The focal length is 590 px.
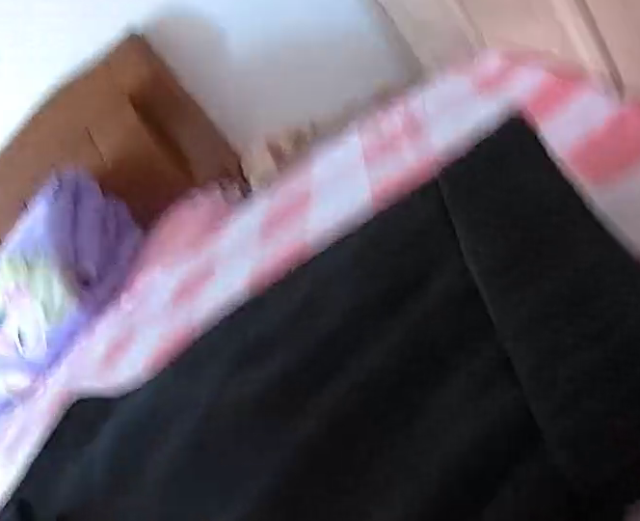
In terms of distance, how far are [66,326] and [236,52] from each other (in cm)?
100.0

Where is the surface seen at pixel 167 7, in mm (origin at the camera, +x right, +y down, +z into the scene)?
(-521, -835, 1781)

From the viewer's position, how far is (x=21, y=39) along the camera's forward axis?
1.793 meters

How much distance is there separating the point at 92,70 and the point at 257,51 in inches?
21.36

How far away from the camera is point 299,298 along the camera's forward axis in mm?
276

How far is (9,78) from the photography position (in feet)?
6.070

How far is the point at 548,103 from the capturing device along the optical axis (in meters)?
0.367

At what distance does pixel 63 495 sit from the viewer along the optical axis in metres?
0.346

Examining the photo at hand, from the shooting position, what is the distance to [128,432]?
330mm

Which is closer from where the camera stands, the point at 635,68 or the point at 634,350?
the point at 634,350

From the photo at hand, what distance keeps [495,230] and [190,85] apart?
187.0 cm

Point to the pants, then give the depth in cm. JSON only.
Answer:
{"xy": [378, 416], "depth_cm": 18.5}

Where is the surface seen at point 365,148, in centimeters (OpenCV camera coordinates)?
(3.9, -10.3, 53.7)

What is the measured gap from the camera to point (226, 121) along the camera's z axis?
1.950 metres

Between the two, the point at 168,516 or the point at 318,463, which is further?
the point at 168,516

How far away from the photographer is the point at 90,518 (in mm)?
303

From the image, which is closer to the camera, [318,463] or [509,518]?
[509,518]
